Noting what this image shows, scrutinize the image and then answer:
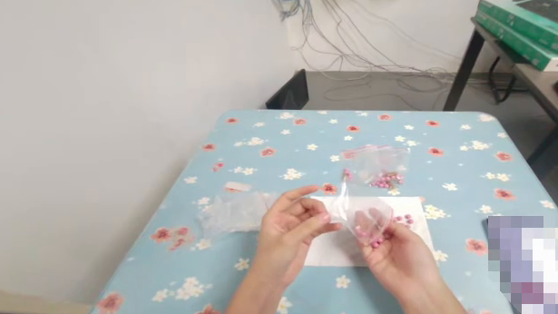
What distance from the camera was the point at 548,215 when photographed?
1.196 ft

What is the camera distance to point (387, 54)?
76.10 inches

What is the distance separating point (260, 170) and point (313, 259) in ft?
0.708

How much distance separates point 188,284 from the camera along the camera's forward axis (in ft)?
1.312

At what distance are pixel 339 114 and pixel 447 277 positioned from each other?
0.434 meters

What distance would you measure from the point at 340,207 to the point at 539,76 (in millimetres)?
637

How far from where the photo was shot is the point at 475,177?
434 mm

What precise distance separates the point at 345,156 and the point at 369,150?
45mm

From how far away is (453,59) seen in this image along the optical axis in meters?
1.871

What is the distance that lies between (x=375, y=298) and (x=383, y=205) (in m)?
0.138

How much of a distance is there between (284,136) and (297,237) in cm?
33.8

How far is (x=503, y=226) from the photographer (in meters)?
0.350

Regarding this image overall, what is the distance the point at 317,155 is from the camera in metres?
0.532

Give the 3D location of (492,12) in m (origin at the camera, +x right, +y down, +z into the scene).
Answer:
(0.669, -0.607, 0.762)

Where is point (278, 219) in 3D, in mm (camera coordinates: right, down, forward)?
(2, 88, 326)

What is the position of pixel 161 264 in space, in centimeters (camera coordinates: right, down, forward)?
(-14.4, 18.2, 42.5)

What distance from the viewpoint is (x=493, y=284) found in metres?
0.318

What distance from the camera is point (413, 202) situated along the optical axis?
0.419 metres
